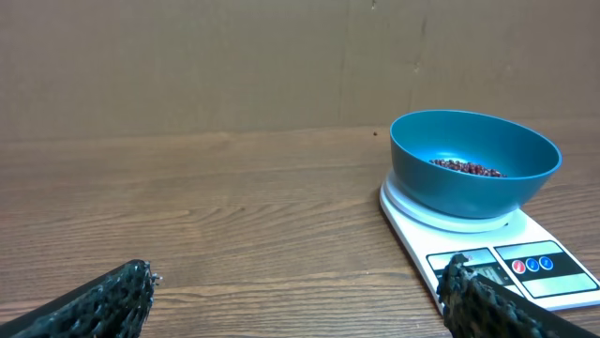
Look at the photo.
To bring the tool in line with the bright blue bowl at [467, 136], nudge it right.
The along-axis distance from the fingertips to the bright blue bowl works out to 31.5 cm.
To bring the tool in line with the white scale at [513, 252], nudge it right.
In the pointing direction, the distance still to close between the jaws and the white scale is 16.5 cm.
